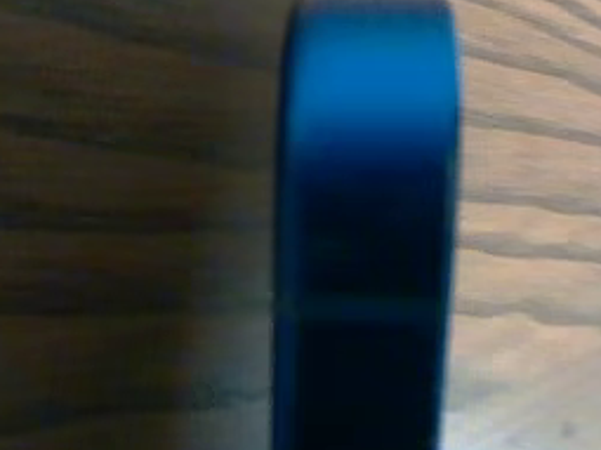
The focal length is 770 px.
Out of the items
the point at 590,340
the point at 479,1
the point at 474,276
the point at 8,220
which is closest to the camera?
the point at 8,220

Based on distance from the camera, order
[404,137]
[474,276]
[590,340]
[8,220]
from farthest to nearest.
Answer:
[590,340]
[474,276]
[8,220]
[404,137]

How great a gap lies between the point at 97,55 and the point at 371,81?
43 mm

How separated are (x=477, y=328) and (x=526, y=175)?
3.5cm

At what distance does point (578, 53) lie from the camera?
0.553ft

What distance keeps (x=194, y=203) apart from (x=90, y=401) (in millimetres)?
28

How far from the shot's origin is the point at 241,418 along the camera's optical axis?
0.118 m

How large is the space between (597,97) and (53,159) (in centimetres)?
13.8

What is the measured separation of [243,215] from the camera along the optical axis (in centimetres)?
10.9

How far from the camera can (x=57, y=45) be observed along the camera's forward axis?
3.32 inches

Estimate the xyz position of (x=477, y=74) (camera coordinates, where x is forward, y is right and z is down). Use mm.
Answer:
(142, 33, -28)

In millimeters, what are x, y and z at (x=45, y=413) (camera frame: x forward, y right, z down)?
(93, -31, 23)

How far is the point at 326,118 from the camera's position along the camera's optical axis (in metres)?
0.055

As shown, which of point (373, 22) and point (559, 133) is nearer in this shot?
point (373, 22)

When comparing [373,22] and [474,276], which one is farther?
[474,276]

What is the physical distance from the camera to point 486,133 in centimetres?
14.9

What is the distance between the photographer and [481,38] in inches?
5.51

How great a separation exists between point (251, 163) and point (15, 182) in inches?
1.32

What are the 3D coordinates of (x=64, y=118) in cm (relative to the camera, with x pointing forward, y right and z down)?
(8.7, -2.6, -1.2)

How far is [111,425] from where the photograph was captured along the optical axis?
10.0 centimetres

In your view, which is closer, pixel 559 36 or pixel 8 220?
pixel 8 220

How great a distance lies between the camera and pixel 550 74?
0.528 feet

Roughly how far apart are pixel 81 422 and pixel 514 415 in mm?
126
